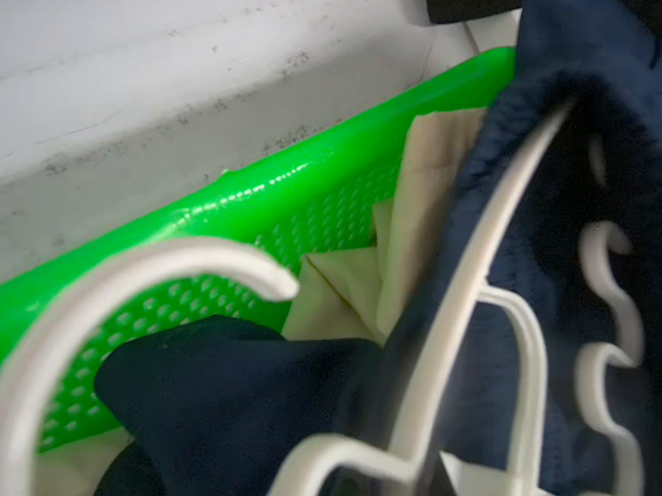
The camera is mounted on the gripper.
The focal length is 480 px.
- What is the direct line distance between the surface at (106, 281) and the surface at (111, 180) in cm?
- 15 centimeters
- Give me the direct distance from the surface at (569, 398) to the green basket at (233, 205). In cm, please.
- 12 centimeters
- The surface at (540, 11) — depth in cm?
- 17 centimeters
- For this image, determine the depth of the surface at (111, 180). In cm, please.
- 23 centimeters
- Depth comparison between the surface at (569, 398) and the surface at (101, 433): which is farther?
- the surface at (101, 433)
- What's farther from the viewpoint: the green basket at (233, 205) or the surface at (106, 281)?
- the green basket at (233, 205)
